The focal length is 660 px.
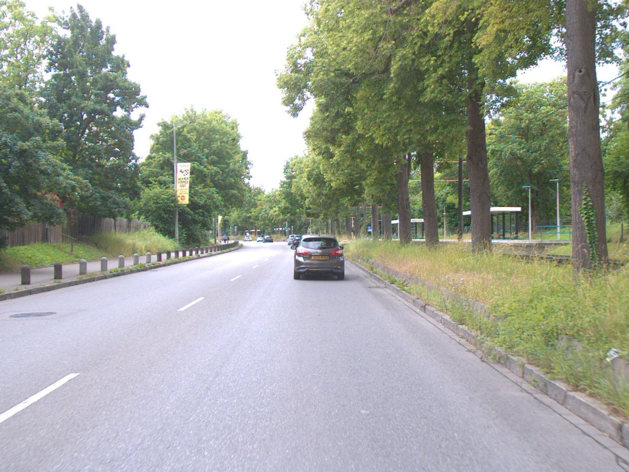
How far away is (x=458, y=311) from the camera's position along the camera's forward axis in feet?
35.4

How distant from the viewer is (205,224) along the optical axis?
65.8 metres

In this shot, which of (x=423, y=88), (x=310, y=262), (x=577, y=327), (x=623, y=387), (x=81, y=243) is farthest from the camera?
(x=81, y=243)

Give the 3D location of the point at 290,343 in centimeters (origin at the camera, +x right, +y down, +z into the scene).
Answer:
(-34, 144, 937)

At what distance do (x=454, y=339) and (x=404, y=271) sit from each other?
1030 cm

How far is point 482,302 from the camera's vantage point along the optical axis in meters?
11.0

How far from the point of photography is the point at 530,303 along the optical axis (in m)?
9.45

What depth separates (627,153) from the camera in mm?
38337

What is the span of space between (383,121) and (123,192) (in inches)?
1103

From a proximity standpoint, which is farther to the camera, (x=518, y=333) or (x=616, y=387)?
(x=518, y=333)

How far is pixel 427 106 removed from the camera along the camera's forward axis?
2120cm

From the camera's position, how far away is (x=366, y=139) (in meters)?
26.2

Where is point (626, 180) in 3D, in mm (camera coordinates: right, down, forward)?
(18567, -3152, 39007)

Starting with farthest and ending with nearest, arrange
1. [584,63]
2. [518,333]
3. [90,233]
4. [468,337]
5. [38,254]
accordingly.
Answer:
[90,233]
[38,254]
[584,63]
[468,337]
[518,333]

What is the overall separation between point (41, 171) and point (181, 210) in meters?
36.1

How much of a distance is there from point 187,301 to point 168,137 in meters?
54.5

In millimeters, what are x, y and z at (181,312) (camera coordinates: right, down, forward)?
(-2593, 1407, 12858)

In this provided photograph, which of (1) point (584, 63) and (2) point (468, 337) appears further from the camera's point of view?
(1) point (584, 63)

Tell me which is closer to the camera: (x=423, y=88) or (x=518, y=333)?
(x=518, y=333)

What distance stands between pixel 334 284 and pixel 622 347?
48.4 feet

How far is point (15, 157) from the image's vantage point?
80.4 ft

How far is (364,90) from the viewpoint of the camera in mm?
20021

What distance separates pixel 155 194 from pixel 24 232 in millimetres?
28525
